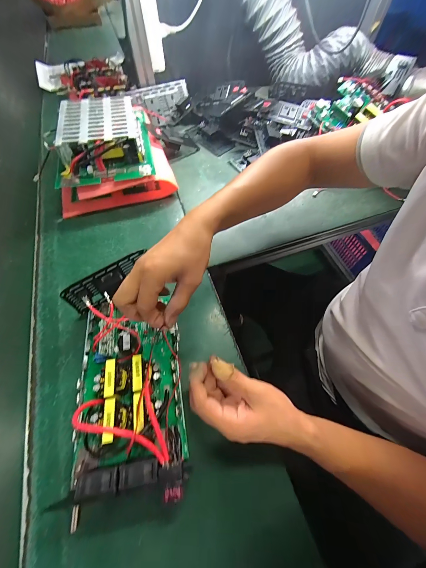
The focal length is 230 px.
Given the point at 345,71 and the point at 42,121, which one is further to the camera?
the point at 42,121

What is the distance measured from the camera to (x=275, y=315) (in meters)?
0.78

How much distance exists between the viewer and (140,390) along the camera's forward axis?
28.8cm

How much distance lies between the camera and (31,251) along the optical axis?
0.43 meters

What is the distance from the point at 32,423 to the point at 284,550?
325 millimetres

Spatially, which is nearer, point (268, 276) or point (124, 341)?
point (124, 341)

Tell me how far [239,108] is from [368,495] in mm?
730

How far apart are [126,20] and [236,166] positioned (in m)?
0.39

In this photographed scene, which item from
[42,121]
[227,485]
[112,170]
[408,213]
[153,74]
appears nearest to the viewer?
[408,213]

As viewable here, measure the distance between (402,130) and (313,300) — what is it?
0.58m

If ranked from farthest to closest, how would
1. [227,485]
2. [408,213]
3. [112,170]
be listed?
1. [112,170]
2. [227,485]
3. [408,213]

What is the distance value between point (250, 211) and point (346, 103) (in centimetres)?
45.6

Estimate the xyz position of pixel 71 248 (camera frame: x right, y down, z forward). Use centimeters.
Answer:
(-26.1, -6.7, 42.6)

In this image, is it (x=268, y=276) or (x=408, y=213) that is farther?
(x=268, y=276)

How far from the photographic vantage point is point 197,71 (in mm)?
691

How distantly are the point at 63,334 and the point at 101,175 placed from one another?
29.9 centimetres

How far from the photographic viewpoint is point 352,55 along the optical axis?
545mm

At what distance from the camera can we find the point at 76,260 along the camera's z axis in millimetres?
417

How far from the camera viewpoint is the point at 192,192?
0.49 meters

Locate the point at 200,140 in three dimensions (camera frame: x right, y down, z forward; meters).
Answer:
(-0.031, -0.369, 0.570)

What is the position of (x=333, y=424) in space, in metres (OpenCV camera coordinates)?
(0.156, 0.180, 0.307)

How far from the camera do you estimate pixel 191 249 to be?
0.25m

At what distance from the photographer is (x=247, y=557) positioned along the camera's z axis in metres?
0.25
